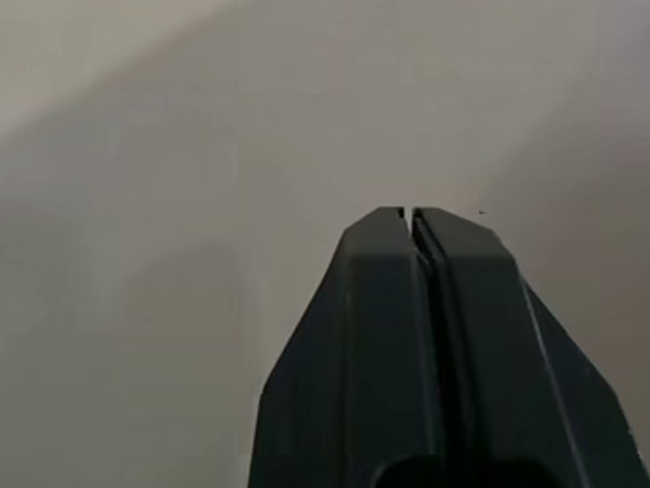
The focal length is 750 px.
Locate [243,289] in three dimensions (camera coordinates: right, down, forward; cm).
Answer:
(-1.6, 0.9, 14.5)

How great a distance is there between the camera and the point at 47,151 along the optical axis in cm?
16.1

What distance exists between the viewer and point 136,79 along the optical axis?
7.03 inches

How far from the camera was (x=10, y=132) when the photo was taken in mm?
162

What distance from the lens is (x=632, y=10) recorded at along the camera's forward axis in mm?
233

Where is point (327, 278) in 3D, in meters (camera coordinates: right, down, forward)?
(0.000, 0.004, 0.078)

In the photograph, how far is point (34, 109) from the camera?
0.17m

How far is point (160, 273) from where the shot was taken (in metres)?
0.14

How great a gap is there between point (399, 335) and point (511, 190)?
115 mm

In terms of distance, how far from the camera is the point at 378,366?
0.212ft

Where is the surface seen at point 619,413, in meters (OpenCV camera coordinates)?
(0.026, 0.015, 0.064)

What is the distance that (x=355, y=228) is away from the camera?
0.282 ft

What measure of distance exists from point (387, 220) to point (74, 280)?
0.250ft

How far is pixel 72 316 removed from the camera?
5.38 inches
